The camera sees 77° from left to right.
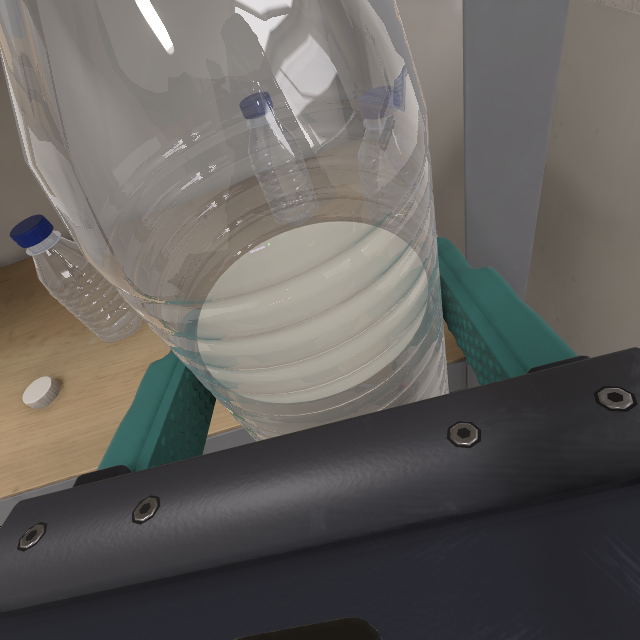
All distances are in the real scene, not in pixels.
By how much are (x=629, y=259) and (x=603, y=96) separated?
20.1cm

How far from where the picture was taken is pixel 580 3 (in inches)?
18.21

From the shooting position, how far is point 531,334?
8.7cm

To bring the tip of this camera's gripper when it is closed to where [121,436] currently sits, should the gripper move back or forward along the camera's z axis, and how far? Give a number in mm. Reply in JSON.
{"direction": "back", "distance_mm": 51}

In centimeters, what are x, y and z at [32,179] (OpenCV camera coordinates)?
(-38.4, -18.8, 53.6)

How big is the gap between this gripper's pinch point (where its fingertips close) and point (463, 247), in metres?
0.668

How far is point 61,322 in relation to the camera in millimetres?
473

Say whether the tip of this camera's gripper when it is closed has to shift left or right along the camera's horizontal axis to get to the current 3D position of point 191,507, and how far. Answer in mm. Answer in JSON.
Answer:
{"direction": "left", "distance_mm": 19}

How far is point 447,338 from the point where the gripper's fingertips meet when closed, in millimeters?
190

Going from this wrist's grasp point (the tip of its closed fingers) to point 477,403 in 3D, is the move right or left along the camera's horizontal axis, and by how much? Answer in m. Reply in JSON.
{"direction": "right", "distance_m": 0.025}

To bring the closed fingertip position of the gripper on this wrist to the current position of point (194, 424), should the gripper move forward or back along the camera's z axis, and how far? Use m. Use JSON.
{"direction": "back", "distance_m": 0.036}

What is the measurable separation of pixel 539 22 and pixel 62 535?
0.662ft

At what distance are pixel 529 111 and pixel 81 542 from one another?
0.203m

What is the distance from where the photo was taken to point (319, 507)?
0.180 ft

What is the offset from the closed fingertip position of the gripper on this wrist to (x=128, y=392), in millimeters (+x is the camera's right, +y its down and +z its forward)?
(-175, 75, 217)

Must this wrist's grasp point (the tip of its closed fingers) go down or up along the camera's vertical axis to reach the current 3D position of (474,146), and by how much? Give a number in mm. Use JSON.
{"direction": "up", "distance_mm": 66}

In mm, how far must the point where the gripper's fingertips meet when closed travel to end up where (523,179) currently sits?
119

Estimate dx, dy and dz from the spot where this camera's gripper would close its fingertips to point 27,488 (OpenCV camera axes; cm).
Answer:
(-24.0, 14.8, 17.9)

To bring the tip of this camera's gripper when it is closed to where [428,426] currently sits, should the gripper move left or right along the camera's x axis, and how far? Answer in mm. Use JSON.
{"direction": "right", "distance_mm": 17}

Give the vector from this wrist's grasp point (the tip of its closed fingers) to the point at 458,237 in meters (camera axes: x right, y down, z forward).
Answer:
(0.253, -0.141, 0.579)
